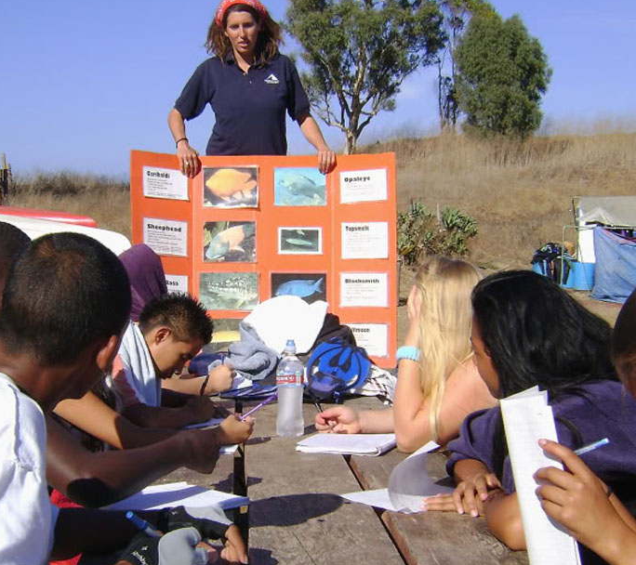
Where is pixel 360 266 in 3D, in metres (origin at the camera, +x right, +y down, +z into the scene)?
(0.29, -0.11, 5.77)

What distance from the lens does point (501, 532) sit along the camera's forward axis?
195 centimetres

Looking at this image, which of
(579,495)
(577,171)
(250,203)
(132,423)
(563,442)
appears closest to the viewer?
(579,495)

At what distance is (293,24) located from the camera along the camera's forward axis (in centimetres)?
3483

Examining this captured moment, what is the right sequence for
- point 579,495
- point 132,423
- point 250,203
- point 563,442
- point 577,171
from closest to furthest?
point 579,495 < point 563,442 < point 132,423 < point 250,203 < point 577,171

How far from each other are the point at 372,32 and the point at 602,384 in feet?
110

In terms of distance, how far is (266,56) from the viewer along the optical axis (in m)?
5.55

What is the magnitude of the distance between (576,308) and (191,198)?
3745 mm

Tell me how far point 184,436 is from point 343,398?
2088mm

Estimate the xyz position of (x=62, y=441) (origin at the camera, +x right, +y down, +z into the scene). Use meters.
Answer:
(-0.61, 0.38, 1.94)

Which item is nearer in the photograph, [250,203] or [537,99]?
[250,203]

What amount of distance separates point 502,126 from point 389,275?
33.6m

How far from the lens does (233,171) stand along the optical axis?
5642 mm

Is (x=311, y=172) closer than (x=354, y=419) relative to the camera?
No

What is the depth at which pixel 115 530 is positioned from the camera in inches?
72.8

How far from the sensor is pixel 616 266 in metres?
19.5

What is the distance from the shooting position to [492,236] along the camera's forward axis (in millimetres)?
25996

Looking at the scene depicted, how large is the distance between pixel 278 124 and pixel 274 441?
3071 mm

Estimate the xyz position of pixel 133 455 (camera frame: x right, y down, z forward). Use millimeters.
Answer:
(-461, 433, 2043)

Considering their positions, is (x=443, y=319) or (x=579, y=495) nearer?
(x=579, y=495)

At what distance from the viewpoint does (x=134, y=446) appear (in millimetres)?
2570

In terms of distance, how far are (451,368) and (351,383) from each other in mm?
1197

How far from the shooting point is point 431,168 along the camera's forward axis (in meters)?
34.2
